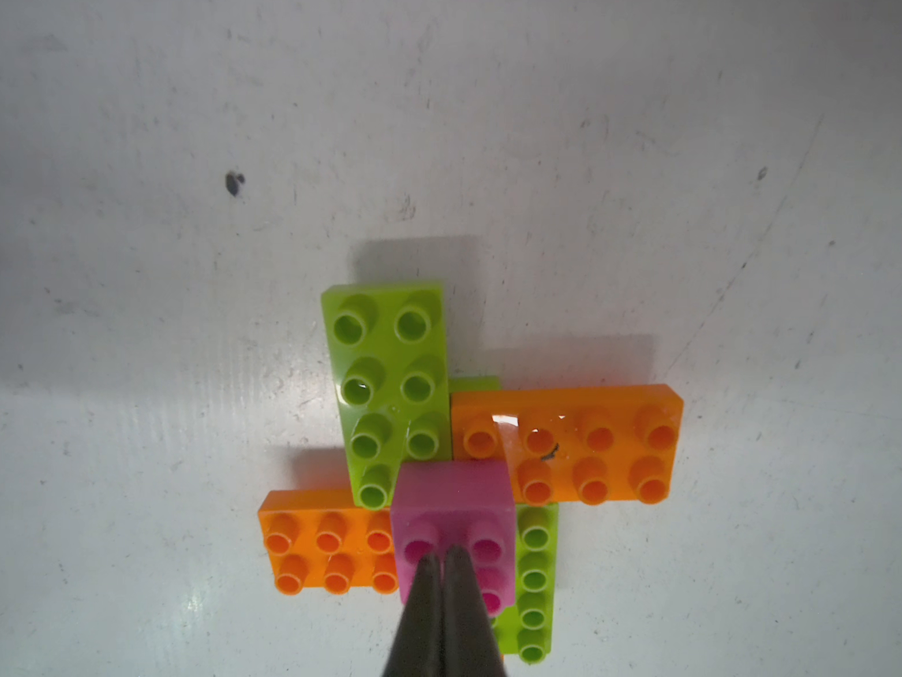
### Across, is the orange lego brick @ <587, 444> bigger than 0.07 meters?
no

